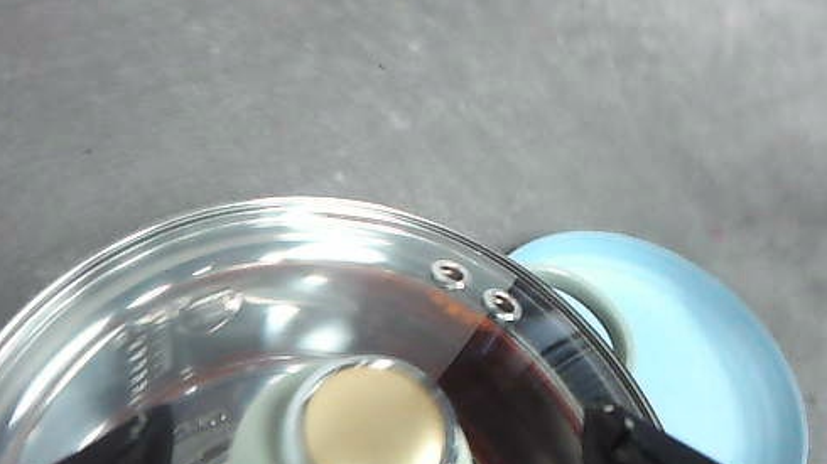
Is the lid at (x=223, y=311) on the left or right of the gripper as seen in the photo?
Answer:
left
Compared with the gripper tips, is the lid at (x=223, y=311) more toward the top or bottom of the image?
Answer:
top
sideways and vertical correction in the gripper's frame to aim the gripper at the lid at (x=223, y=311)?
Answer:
0.063 m left, 0.051 m down
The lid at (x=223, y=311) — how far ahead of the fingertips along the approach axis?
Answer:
approx. 0.167 m
